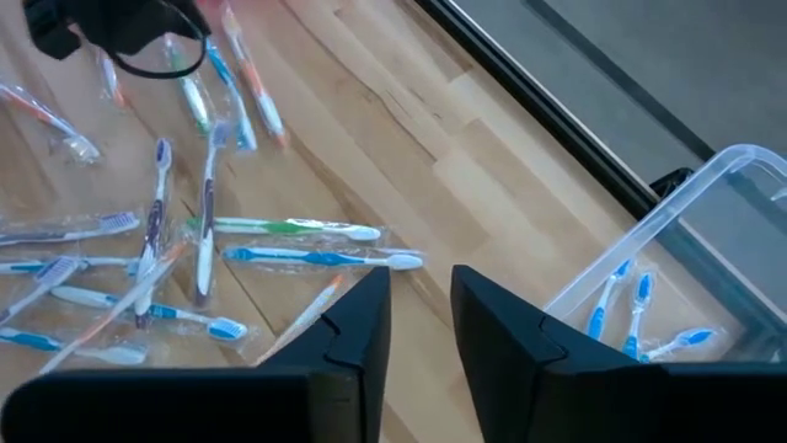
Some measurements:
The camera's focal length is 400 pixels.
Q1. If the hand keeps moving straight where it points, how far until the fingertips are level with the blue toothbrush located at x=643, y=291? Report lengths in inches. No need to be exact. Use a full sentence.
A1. The blue toothbrush located at x=643, y=291 lies ahead of the gripper tips, along the gripper axis, by 9 in.

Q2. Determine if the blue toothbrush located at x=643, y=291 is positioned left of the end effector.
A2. No

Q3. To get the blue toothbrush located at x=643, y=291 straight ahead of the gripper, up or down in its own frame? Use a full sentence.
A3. To aim directly at the blue toothbrush located at x=643, y=291, the end effector must shift, in its own frame, down.

